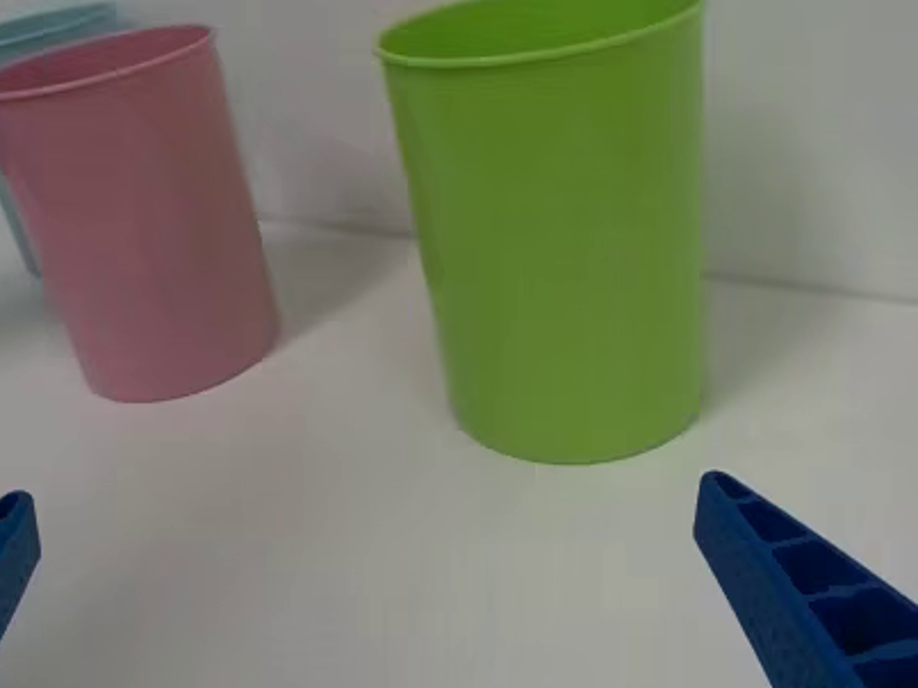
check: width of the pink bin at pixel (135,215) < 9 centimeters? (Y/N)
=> N
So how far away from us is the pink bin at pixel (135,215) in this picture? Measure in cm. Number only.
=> 53.8
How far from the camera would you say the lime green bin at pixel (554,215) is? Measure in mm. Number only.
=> 388
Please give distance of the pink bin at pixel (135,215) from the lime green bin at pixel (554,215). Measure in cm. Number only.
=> 26.5
